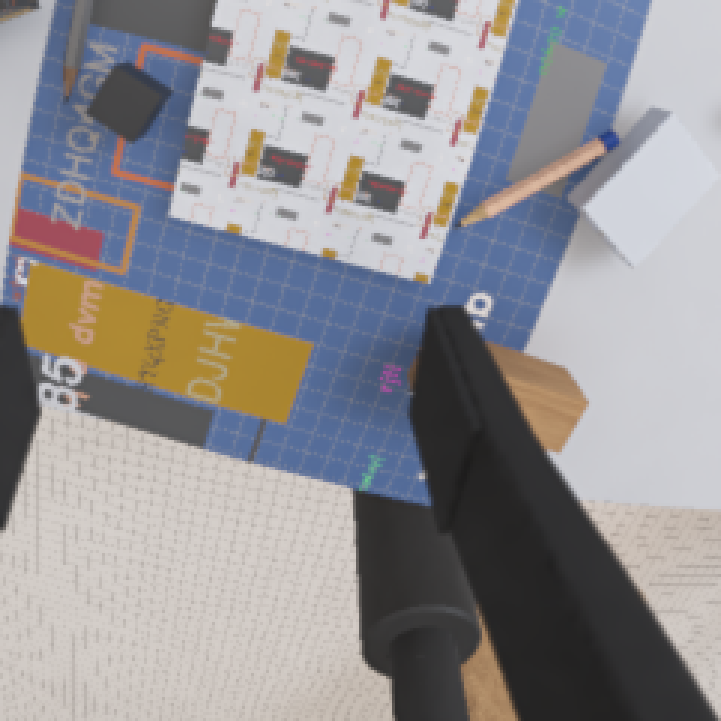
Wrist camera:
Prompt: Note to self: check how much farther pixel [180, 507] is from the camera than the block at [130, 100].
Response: 1169 mm

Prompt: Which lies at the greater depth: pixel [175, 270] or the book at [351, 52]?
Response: pixel [175, 270]

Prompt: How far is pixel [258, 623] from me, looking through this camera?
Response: 1647 mm

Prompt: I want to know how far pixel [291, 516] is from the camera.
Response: 1487 mm

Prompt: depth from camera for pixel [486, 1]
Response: 303 mm

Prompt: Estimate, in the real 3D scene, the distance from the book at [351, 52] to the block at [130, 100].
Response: 110 mm

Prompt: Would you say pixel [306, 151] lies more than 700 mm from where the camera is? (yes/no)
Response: no

